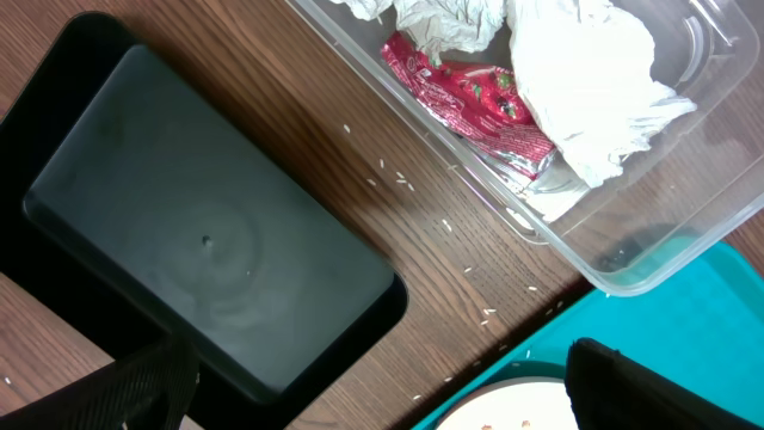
Q: Would turning the camera to the left make the teal tray at pixel (685, 329) drift toward the edge of the frame?
A: yes
Q: Taking rightward in the camera view as positive, is the sideways position of the red wrapper minus that of the gripper negative or positive?
A: positive
Q: If the gripper needs to retreat from the red wrapper, does it go right or left from the camera's viewpoint?
A: left
